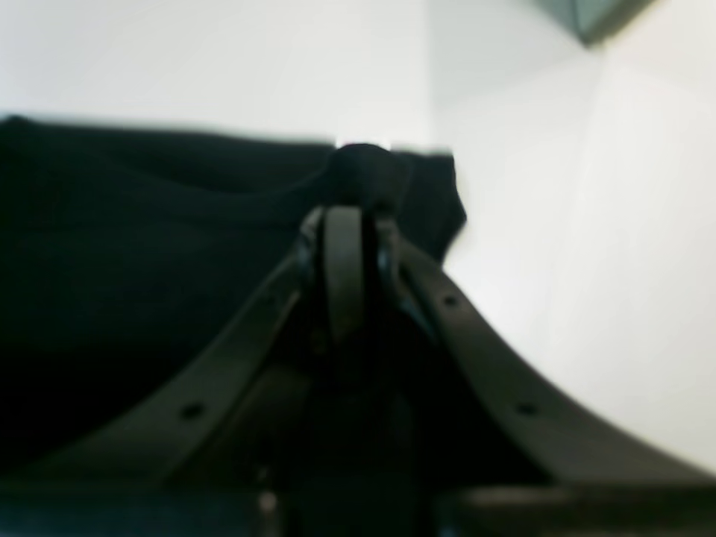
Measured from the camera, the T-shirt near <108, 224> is 0.19 m away.
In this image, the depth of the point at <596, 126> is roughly 0.30 m.
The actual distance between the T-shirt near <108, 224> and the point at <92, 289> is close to 0.03 m.
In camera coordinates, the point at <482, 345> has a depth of 0.07 m.
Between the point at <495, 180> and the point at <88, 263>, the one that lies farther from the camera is the point at <495, 180>.
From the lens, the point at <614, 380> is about 0.25 m away.
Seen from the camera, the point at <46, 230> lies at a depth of 0.18 m.
